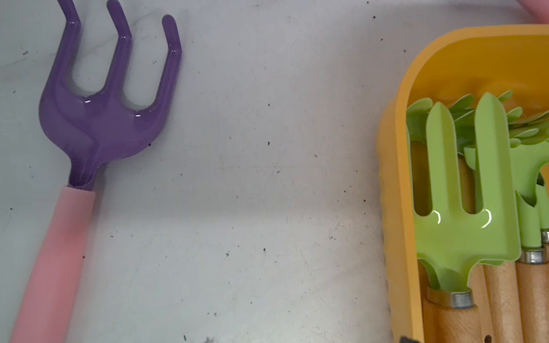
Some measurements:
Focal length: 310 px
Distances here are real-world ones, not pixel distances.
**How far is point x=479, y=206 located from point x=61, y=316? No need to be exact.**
252mm.

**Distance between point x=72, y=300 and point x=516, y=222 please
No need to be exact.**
264mm.

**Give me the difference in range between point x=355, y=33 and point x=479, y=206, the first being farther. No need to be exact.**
41mm.

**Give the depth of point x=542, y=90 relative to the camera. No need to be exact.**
193mm.

